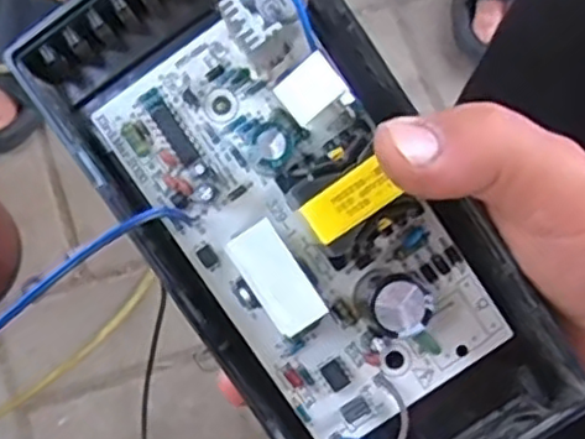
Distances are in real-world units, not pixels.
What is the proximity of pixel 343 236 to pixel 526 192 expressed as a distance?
4.8cm

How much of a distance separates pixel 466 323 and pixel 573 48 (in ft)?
0.583

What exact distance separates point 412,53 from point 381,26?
0.048 meters

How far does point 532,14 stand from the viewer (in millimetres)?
364

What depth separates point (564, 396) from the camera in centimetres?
23.6

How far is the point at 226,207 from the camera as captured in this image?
0.242 meters

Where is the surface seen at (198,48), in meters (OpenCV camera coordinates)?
(-0.029, -0.051, 0.243)

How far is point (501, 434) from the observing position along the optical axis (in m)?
0.238

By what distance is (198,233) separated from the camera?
24.3 centimetres

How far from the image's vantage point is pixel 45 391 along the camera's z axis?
679 millimetres

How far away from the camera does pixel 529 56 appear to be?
1.237 feet

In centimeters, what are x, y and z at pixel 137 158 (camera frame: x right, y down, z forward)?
(-4.8, -1.8, 24.2)

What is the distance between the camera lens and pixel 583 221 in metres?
0.210

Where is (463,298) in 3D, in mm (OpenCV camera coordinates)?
(53, 25, 245)

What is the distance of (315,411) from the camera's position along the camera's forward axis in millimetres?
242
